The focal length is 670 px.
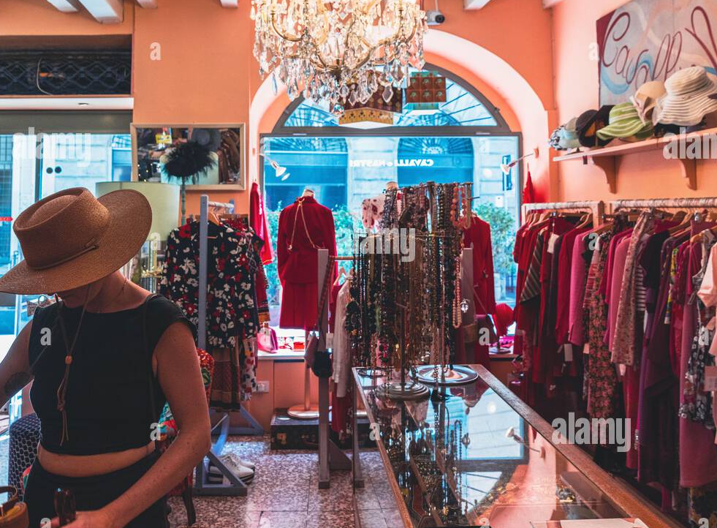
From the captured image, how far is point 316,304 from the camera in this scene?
4.77 metres

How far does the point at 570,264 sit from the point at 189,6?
344 cm

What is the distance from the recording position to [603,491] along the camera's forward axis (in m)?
1.61

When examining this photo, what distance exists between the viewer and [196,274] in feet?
13.5

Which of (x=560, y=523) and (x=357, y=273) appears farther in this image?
(x=357, y=273)

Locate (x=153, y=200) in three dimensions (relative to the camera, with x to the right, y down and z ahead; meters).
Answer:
(-1.22, -0.37, 4.00)

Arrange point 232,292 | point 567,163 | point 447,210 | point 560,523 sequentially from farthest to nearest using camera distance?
point 567,163 → point 232,292 → point 447,210 → point 560,523

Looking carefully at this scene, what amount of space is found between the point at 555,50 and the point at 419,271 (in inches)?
134

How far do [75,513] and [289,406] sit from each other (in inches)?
158

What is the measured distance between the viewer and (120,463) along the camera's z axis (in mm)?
1548

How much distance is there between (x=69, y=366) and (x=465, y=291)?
2.02 m

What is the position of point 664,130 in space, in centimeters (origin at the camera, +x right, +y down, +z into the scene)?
(159, -69, 343)

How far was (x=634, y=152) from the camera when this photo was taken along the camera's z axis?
160 inches

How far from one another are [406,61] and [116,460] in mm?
2488

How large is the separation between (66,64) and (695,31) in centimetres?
455

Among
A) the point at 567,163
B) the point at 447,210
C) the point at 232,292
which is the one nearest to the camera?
the point at 447,210

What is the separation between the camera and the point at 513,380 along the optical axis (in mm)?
4556

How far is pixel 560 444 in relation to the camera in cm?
201

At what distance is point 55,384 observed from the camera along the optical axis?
156 cm

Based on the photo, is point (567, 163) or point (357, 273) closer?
point (357, 273)

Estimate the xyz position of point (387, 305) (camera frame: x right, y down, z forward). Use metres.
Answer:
(0.12, 0.17, 2.79)

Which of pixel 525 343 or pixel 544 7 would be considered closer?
pixel 525 343

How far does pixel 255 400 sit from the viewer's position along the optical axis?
526cm
